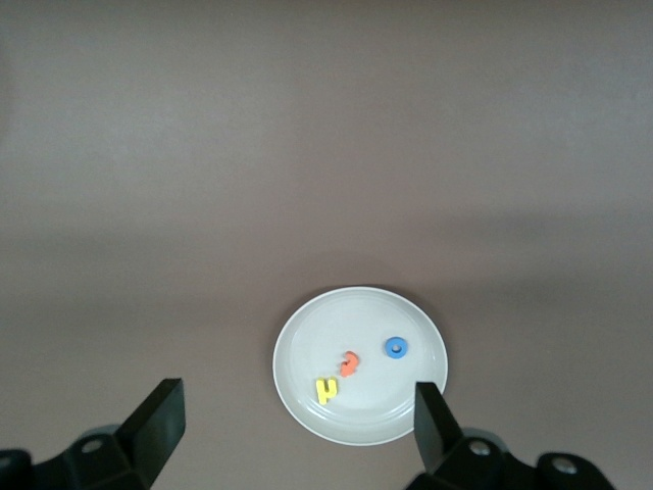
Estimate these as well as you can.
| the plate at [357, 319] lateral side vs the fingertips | right |
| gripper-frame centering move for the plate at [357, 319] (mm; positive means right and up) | [46, -57] |
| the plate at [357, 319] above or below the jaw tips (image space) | above |
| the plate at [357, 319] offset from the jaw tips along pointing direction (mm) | 287 |
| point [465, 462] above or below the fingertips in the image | below |
